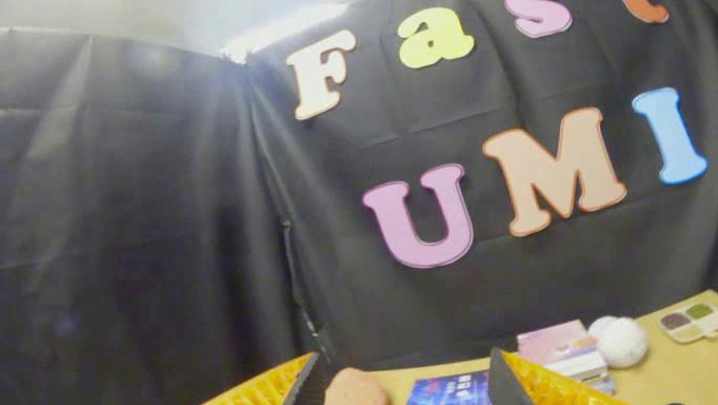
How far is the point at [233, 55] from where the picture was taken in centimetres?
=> 130.3 centimeters
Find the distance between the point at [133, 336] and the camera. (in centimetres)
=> 67.7 centimeters
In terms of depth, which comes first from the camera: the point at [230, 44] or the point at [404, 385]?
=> the point at [404, 385]
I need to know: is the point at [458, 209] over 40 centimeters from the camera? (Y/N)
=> Y
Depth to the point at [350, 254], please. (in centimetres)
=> 108.7 centimeters
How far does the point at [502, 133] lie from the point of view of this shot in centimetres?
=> 89.2 centimeters
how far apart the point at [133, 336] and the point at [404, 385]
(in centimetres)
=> 73.6 centimeters
